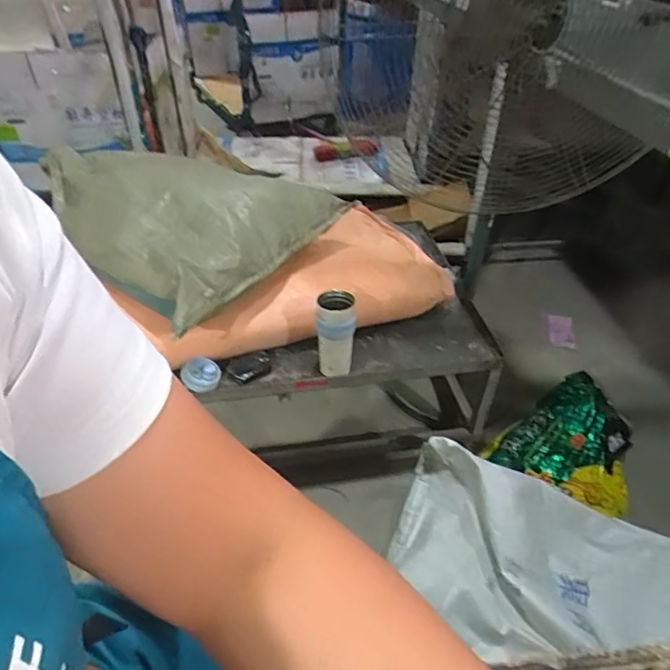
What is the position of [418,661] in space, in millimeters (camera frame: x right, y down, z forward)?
(38, 150, 233)

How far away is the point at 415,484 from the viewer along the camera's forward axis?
4.352 feet

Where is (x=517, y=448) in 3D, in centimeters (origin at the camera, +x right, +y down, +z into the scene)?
(49.1, 30.5, 136.0)

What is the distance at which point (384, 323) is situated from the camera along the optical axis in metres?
1.33

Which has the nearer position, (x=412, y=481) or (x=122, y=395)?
(x=122, y=395)

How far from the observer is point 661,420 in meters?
1.51

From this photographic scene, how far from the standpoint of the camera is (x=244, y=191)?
1.17m

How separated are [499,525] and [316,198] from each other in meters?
0.88

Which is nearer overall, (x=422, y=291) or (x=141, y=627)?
(x=141, y=627)

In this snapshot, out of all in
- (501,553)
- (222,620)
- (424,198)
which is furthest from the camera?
(424,198)

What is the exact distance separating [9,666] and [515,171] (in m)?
2.27

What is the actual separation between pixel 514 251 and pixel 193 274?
1.54 meters

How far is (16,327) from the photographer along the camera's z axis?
0.17 metres

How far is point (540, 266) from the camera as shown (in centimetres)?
216.5

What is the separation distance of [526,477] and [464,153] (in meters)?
1.51

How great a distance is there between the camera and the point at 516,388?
165.6 centimetres

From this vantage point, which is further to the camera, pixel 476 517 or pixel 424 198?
pixel 424 198

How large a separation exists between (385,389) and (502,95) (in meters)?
0.90

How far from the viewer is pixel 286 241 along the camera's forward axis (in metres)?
1.19

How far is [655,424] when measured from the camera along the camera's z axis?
1510mm

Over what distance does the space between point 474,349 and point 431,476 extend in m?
0.35

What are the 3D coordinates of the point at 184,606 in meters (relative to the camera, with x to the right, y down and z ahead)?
(-0.072, 0.130, 0.243)

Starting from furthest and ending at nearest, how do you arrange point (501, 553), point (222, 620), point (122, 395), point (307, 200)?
1. point (307, 200)
2. point (501, 553)
3. point (222, 620)
4. point (122, 395)
